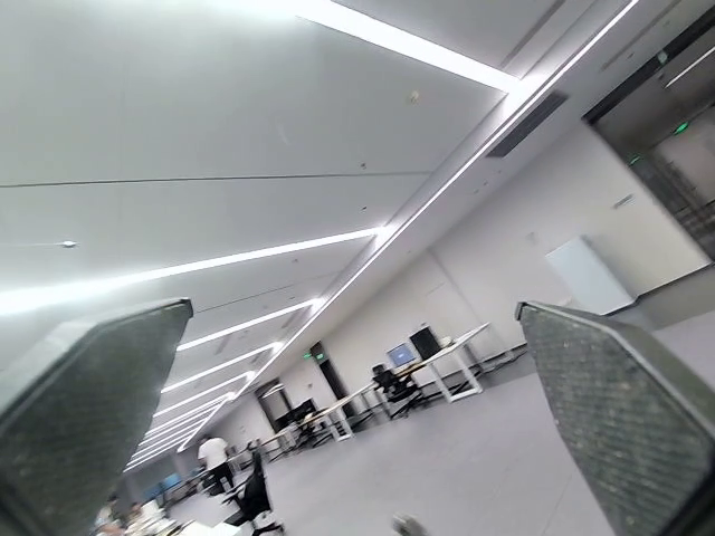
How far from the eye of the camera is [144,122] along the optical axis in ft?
5.61

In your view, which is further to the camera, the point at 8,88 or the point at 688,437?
the point at 8,88

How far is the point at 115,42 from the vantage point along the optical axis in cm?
137.3

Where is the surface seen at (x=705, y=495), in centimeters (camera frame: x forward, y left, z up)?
(4.5, -4.8, -2.8)

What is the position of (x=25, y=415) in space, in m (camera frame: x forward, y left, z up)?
(0.047, 0.047, -0.018)

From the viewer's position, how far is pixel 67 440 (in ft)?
0.18

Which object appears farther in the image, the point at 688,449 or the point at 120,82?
the point at 120,82

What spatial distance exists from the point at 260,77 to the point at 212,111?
0.32 metres

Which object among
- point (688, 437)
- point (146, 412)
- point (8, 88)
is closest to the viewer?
point (688, 437)

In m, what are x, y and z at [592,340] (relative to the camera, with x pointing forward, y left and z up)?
(0.065, -0.045, -0.010)

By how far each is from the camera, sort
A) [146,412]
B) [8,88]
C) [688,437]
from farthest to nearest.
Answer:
[8,88] > [146,412] > [688,437]

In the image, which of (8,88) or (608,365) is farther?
(8,88)

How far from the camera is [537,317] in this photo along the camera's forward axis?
83mm

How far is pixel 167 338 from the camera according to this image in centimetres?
8.2

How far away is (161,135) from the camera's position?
1.82 meters

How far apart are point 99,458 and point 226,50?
202.5 cm

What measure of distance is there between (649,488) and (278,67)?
7.207 feet

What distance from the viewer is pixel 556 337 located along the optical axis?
3.00 inches

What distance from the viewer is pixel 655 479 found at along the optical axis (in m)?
0.05

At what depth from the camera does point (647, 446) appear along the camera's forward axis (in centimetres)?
5.3

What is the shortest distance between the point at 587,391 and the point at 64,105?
2.10 m

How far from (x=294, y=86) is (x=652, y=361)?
2.28 m
